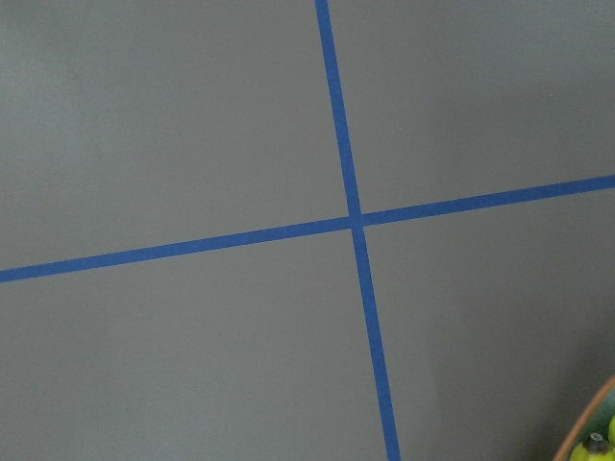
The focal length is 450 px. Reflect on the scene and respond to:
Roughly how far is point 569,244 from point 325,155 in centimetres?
20.3

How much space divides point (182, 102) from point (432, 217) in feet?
0.74

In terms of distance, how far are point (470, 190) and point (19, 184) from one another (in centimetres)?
37.5

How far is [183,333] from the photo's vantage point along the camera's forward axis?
364 mm

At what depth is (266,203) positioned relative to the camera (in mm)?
364

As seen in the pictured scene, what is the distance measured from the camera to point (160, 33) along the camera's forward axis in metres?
0.38

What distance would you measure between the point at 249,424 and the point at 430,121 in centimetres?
28.3

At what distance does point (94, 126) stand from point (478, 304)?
0.35 meters

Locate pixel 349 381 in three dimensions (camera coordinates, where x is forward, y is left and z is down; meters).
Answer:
(0.353, -0.033, 0.118)

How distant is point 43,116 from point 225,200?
0.17m

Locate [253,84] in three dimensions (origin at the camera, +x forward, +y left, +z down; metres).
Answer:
(0.368, 0.045, -0.123)

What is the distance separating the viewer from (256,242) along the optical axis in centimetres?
36.3

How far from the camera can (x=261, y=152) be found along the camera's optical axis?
0.37 m

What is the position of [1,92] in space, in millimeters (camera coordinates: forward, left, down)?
(384, 265, -121)

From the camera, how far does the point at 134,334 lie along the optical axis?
0.37 metres

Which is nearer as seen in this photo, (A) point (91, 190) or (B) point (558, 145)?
(B) point (558, 145)

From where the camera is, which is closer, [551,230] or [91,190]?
[551,230]

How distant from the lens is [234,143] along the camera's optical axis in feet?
1.21

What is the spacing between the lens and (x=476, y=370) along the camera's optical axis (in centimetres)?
34.7

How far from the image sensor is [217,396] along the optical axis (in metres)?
0.36
